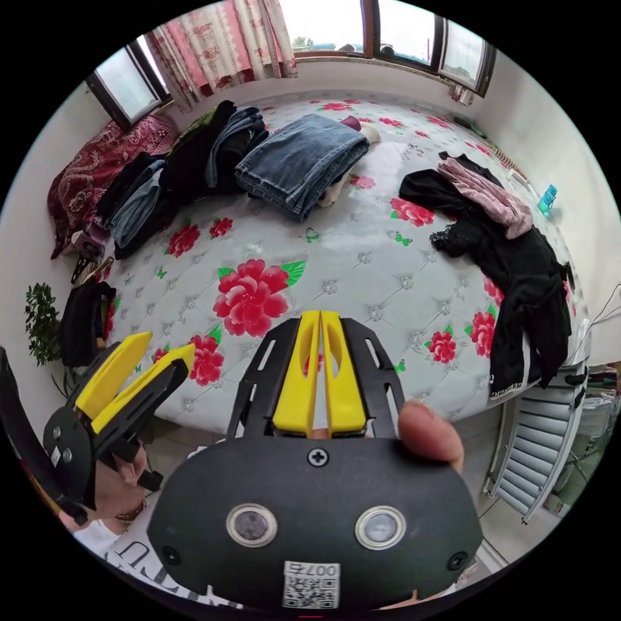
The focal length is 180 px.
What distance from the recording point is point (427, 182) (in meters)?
0.532

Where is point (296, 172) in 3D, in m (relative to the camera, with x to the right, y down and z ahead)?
(-0.047, -0.438, 0.447)

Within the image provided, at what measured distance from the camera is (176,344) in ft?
1.634

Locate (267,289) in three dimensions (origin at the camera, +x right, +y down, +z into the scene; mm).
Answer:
(-126, -79, 500)

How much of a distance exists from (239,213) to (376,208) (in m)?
0.492

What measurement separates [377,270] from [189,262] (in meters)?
0.640

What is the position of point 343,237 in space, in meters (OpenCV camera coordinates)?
(0.094, -0.241, 0.515)

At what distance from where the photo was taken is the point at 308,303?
1.573ft

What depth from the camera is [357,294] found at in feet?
1.553

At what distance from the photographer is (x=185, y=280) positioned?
543mm

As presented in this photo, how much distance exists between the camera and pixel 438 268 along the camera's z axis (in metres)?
0.472

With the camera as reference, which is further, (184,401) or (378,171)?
(378,171)

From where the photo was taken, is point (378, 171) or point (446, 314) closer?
point (446, 314)

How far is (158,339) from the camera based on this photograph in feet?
1.672

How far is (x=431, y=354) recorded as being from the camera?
425 mm

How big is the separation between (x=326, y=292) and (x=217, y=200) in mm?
621

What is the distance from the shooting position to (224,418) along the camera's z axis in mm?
435

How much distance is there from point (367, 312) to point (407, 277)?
6.45 inches

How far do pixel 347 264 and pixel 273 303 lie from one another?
0.756 ft

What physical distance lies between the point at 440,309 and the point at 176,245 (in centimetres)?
97.3
